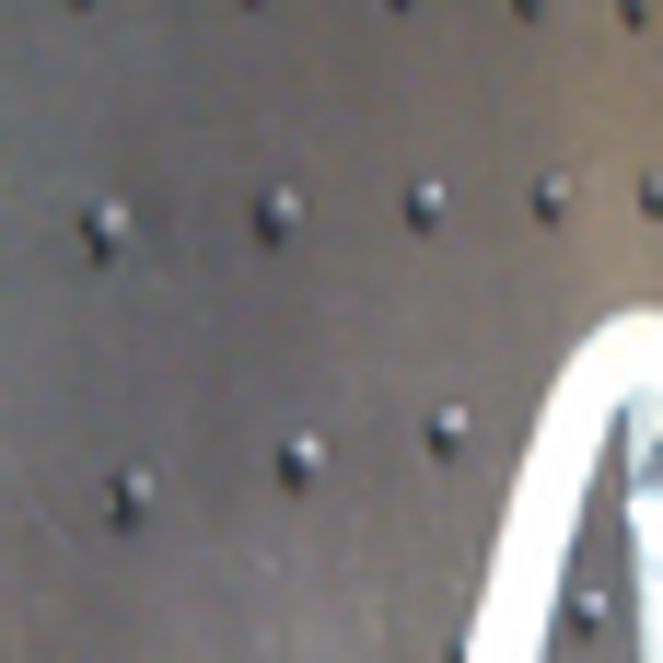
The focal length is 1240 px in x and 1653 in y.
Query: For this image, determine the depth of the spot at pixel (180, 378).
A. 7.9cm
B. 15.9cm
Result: B
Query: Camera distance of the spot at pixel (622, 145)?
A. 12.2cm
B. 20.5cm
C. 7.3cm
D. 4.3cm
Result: B
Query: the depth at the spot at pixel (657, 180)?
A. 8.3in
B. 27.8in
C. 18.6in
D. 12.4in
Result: A
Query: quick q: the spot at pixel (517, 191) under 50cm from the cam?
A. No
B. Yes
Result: B
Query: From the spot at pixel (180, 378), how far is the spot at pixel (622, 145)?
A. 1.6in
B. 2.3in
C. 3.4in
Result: C
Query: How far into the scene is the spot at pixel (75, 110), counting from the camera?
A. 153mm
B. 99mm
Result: A
